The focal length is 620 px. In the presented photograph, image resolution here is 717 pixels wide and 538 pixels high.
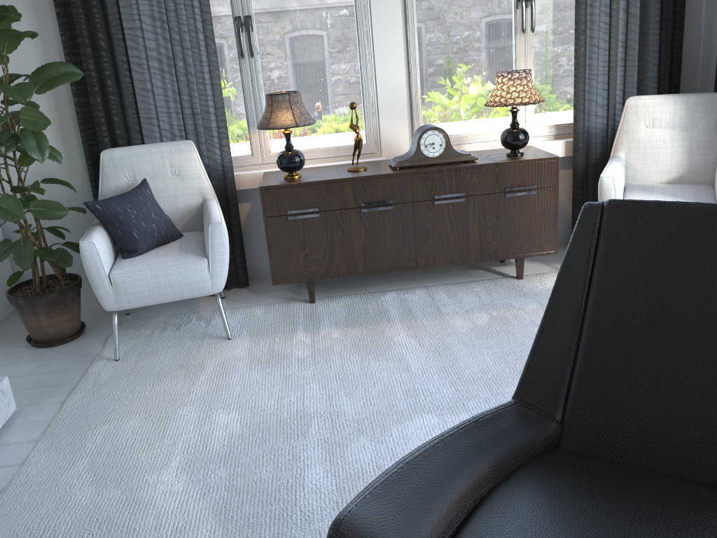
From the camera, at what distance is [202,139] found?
122 inches

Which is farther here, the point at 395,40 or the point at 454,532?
the point at 395,40

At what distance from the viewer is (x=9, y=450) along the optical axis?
6.71ft

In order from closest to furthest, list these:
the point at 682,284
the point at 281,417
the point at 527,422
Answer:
the point at 682,284
the point at 527,422
the point at 281,417

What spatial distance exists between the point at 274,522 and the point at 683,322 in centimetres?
111

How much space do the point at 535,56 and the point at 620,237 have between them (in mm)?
2276

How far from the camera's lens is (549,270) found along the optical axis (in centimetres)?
320

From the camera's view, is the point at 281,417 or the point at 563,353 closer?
the point at 563,353

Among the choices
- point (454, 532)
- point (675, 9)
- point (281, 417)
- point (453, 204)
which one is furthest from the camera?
point (675, 9)

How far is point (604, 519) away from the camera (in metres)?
1.05

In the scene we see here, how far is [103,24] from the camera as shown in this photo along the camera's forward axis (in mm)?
2908

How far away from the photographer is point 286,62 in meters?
3.16

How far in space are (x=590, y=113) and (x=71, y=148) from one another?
8.79ft

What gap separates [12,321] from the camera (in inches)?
124

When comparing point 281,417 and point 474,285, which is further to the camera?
point 474,285

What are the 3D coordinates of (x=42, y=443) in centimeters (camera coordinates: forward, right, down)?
(206, -105, 66)

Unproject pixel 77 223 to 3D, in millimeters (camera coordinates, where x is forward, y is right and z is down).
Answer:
(3281, -1487, -111)

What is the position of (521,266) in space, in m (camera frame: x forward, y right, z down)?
(3.06, 0.81, 0.11)

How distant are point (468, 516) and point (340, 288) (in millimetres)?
2141

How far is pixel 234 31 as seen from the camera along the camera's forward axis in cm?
310

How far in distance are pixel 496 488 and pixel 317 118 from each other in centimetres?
243

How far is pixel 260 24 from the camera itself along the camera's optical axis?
3.10 metres

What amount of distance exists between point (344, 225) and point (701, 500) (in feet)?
6.58
